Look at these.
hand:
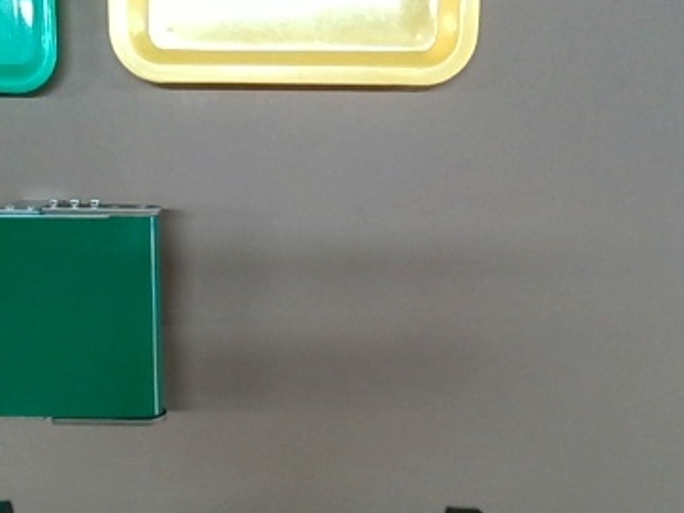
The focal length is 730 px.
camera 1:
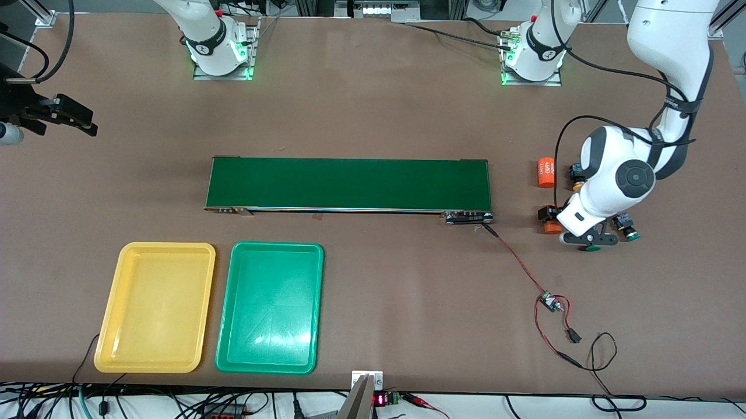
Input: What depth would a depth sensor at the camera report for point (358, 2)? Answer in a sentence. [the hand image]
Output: Seen from the camera, point (358, 2) lies at a depth of 54.7 centimetres.
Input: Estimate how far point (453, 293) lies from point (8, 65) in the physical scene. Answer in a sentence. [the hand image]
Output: Measured point to point, point (8, 65) and point (453, 293) are 38.7 centimetres apart.
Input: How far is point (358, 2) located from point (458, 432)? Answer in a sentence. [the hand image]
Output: Going straight from point (358, 2) to point (458, 432) covers 35.5 centimetres.
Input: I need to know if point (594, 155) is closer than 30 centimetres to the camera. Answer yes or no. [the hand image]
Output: No.
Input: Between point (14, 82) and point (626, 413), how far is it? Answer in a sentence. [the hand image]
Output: The segment joining point (626, 413) and point (14, 82) has a length of 55.5 centimetres.
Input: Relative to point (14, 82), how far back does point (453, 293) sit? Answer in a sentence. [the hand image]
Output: The depth of point (453, 293) exceeds that of point (14, 82) by 8.0 centimetres.
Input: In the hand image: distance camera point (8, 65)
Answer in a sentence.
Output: The camera is separated from point (8, 65) by 53.1 centimetres.
